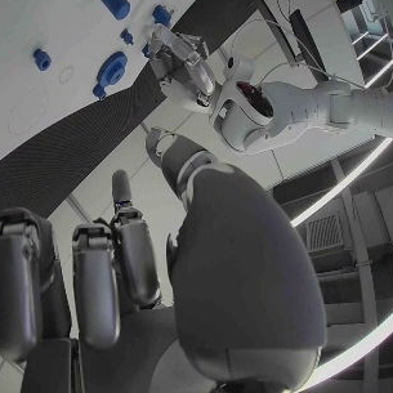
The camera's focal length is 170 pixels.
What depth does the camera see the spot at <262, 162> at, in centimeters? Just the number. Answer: 164
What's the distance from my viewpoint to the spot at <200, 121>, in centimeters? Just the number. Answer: 162
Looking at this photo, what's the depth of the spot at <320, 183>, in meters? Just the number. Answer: 2.43
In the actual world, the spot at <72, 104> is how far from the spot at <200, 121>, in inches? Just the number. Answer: 58
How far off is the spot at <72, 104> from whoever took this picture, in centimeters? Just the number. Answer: 24
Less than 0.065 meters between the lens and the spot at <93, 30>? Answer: No
